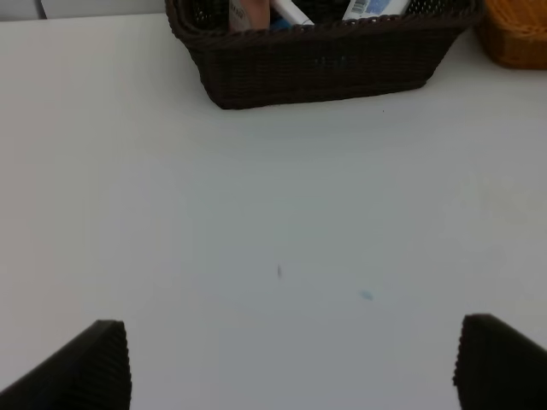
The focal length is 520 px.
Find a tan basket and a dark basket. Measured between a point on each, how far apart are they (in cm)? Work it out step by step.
Tan basket: pixel (516, 38), depth ~ 51.9 cm
Dark basket: pixel (325, 69), depth ~ 47.4 cm
Gap across the image ~ 19.8 cm
Depth gap = 51.9 - 47.4 = 4.5 cm
Straight-line distance = sqrt(gap across the image**2 + depth gap**2) = sqrt(19.8**2 + 4.5**2) = 20.3 cm
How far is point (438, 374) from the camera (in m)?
0.36
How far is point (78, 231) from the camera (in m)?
0.41
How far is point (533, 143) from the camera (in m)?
0.50
